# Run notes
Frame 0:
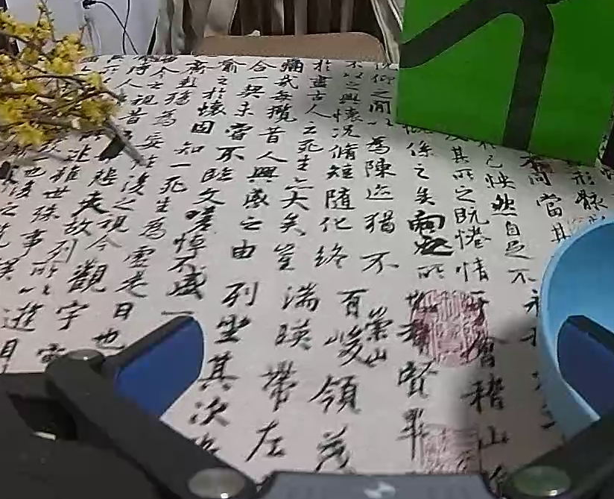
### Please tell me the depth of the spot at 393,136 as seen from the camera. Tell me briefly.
44.3 cm.

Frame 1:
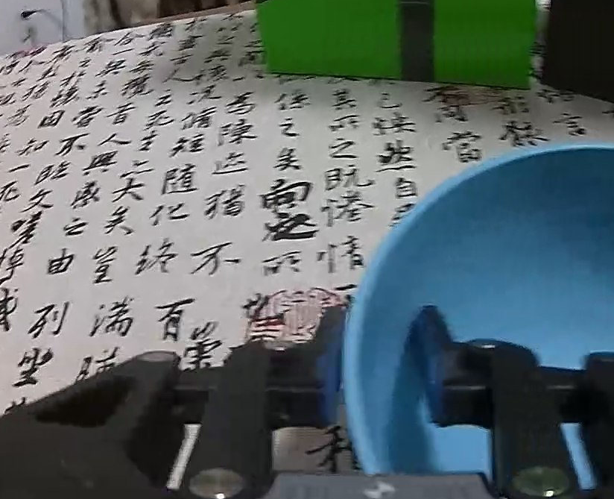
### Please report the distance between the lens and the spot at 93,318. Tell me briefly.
Roughly 24.3 cm.

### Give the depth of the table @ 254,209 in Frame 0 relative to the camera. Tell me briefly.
Roughly 38.5 cm from the viewpoint.

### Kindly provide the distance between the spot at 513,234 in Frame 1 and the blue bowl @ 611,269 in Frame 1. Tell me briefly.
Around 4.3 cm.

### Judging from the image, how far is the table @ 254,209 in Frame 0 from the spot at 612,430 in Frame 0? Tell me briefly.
Roughly 33.0 cm.

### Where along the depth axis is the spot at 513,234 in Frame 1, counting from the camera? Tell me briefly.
Somewhere near 17.8 cm.

